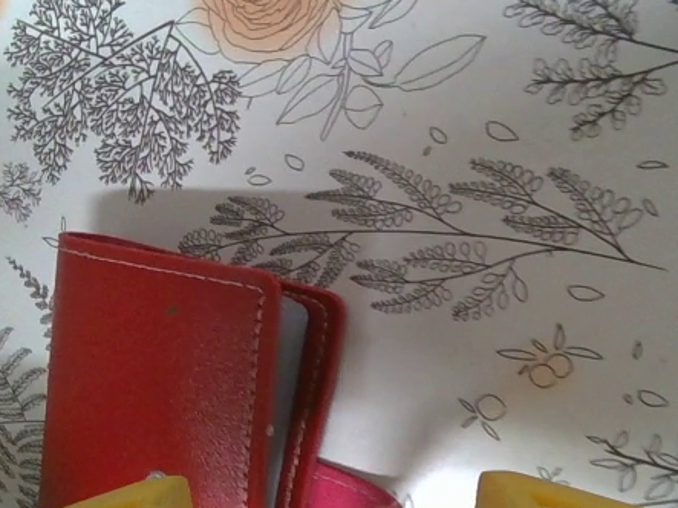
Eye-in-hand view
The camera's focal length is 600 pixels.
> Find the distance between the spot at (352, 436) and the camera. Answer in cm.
Roughly 13.8 centimeters.
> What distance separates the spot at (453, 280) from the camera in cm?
Roughly 12.9 centimeters.
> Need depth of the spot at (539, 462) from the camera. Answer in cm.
Roughly 12.3 centimeters.
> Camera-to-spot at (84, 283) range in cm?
Roughly 13.5 centimeters.
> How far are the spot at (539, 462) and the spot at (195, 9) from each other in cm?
Roughly 13.5 centimeters.
